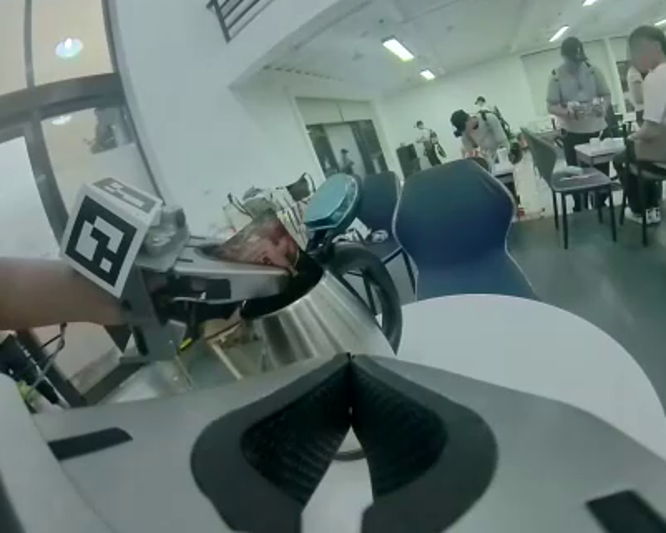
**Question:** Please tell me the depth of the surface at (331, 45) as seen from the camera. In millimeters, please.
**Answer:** about 2884 mm

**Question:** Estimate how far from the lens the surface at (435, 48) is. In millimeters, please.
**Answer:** about 3723 mm

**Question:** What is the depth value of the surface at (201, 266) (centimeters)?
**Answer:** about 20.8 cm

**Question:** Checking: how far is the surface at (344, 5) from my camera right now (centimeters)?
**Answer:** about 170.2 cm

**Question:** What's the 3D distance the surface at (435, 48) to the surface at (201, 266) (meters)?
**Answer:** about 6.046 m

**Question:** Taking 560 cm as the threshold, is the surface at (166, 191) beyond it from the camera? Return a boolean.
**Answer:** false

